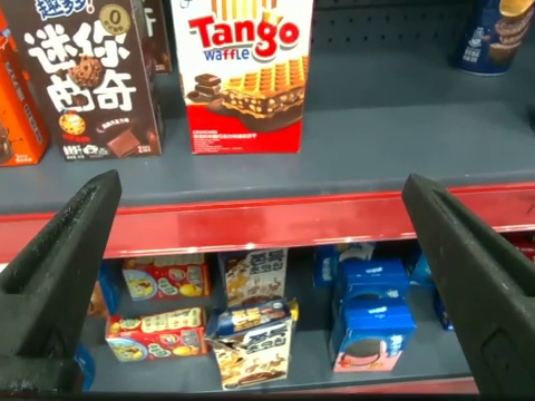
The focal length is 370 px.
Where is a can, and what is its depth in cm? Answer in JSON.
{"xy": [498, 26], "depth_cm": 40.3}
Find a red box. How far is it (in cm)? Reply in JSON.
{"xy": [159, 335], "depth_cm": 56.6}
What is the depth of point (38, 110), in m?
0.322
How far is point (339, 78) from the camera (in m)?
0.446
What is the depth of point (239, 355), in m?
0.508
